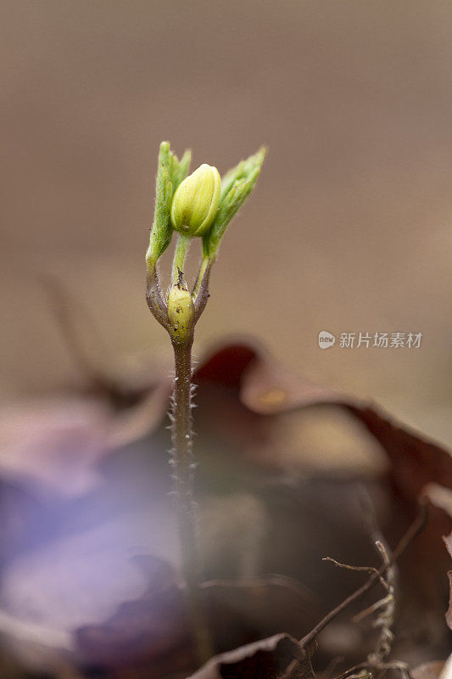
The real-world length of the hairy stem at column 186, row 496 comes to approximately 4.5 centimetres.
The width across the hairy stem at column 186, row 496 works out to 0.2 centimetres.
The true length of the green leaf at column 164, row 199, not its pixel size, is 1.7 centimetres.
The overall length of the young plant sprout works out to 6.8 centimetres.
